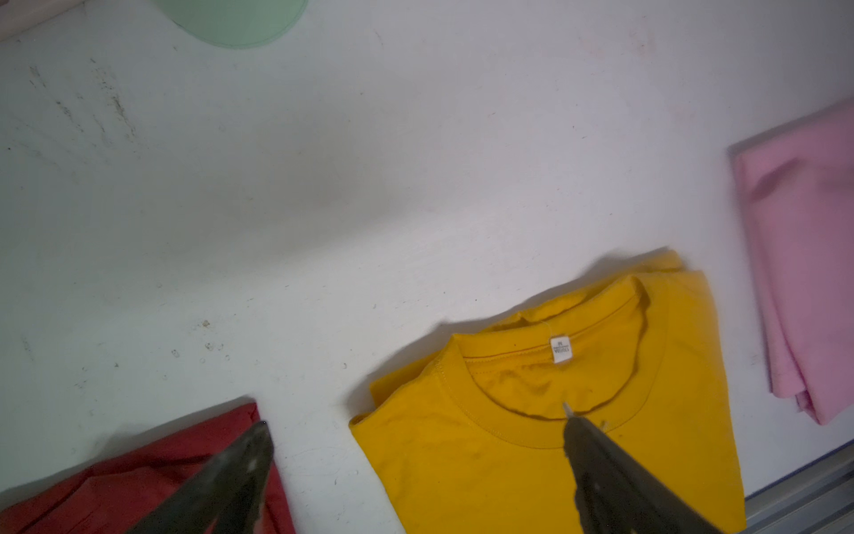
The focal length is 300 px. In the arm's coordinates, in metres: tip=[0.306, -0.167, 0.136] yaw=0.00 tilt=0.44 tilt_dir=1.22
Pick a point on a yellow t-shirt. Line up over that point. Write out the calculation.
Yellow t-shirt: pixel (461, 440)
Going straight down, the gripper lands at: (395, 326)
Offset right in the image ~ 0.045 m
Offset up in the image ~ -0.077 m
Image right, in the arm's axes = (cos(yaw), sin(yaw)) = (cos(0.00), sin(0.00)) = (1.000, 0.000)
Image up, in the arm's axes = (-sin(yaw), cos(yaw)) = (0.000, 1.000)
Move = offset right * image right + offset up * image up = 0.045 * (1.000, 0.000) + (-0.077) * (0.000, 1.000) = (0.045, -0.077) m
Target = tip + move = (0.306, -0.167) + (0.045, -0.077) = (0.351, -0.244) m
Length of the move = sqrt(0.045**2 + (-0.077)**2) = 0.089 m
Already lined up (within 0.02 m)? 0.089 >= 0.02, so no
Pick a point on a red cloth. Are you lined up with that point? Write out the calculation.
Red cloth: pixel (99, 501)
Going straight down, the gripper lands at: (395, 326)
Offset right in the image ~ -0.182 m
Offset up in the image ~ -0.088 m
Image right, in the arm's axes = (cos(yaw), sin(yaw)) = (cos(0.00), sin(0.00)) = (1.000, 0.000)
Image up, in the arm's axes = (-sin(yaw), cos(yaw)) = (0.000, 1.000)
Move = offset right * image right + offset up * image up = -0.182 * (1.000, 0.000) + (-0.088) * (0.000, 1.000) = (-0.182, -0.088) m
Target = tip + move = (0.306, -0.167) + (-0.182, -0.088) = (0.124, -0.255) m
Length of the move = sqrt((-0.182)**2 + (-0.088)**2) = 0.202 m
Lined up (within 0.02 m)? 0.202 >= 0.02, so no
